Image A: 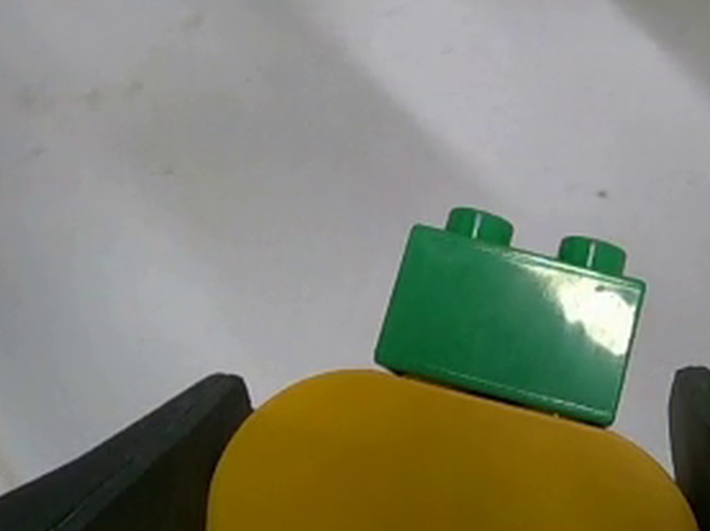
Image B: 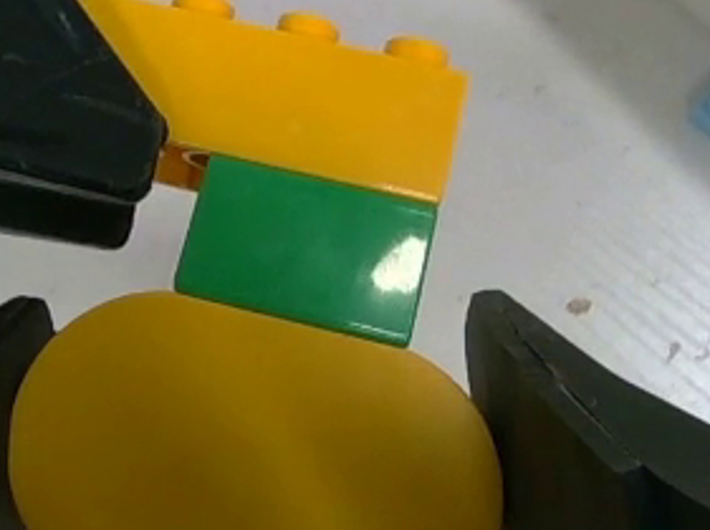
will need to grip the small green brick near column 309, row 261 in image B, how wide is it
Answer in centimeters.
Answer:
1.8 centimeters
